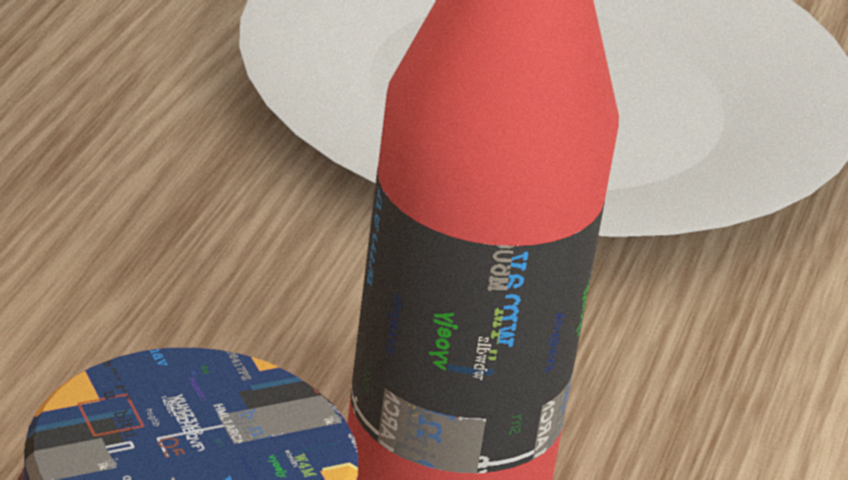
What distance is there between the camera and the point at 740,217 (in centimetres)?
78.1

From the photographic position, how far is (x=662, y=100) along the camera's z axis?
34.21 inches

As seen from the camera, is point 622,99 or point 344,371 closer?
point 344,371

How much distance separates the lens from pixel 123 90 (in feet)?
2.76

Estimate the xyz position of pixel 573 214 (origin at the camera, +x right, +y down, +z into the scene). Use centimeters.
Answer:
(3.8, -0.6, 58.5)

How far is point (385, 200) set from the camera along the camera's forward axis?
596 millimetres

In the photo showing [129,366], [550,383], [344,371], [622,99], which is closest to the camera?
[129,366]

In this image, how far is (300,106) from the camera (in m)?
0.81

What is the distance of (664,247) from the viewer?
79.6 centimetres

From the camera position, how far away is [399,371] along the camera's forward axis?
61.3 centimetres

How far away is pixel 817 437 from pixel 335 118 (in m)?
0.21

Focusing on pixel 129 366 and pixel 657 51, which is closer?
pixel 129 366

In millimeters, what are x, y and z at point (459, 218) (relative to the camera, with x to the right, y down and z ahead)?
(9, -5, 579)

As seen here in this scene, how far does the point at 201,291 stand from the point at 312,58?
0.14 metres

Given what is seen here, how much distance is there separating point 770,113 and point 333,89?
16.2cm

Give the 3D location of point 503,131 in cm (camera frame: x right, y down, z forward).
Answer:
(1.9, -2.6, 56.6)

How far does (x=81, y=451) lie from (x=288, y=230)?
287 mm

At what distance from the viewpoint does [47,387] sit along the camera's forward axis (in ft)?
2.29

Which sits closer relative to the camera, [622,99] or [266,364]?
[266,364]

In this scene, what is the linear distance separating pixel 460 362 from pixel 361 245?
0.18m

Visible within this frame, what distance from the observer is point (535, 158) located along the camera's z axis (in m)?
0.57

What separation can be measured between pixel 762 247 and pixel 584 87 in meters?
0.25

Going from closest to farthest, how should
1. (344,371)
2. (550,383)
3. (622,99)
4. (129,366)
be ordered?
(129,366), (550,383), (344,371), (622,99)
